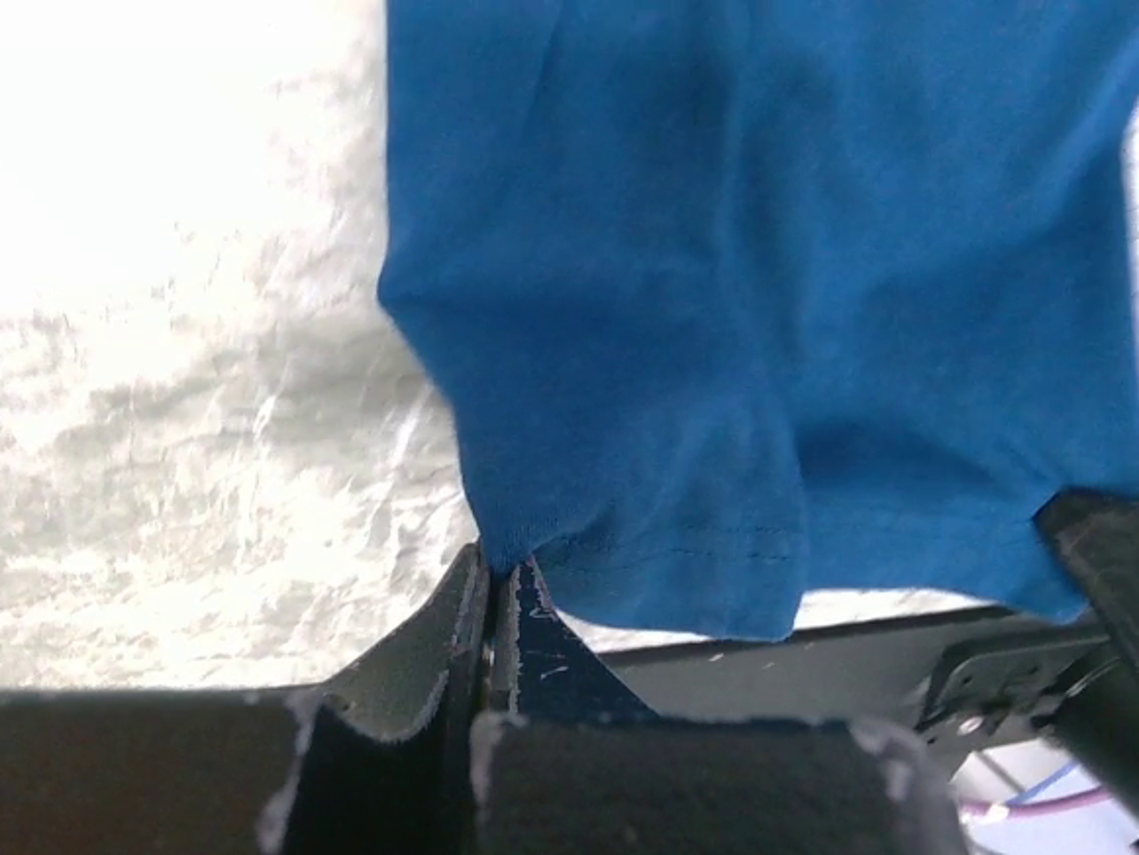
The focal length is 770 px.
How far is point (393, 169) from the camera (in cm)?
16.8
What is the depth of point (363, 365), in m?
0.195
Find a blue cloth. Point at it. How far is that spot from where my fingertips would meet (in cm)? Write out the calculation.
Where the fingertips would meet: at (501, 567), depth: about 14.9 cm
Blue cloth: at (755, 283), depth: about 20.5 cm
Forward = object depth - fingertip depth = 20.5 - 14.9 = 5.6 cm
Right of the fingertips: about 6.6 cm
Down from the fingertips: about -6.9 cm
Distance = sqrt(forward^2 + right^2 + down^2) = sqrt(5.6^2 + 6.6^2 + (-6.9)^2) = 11.1 cm
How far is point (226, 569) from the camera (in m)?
0.215
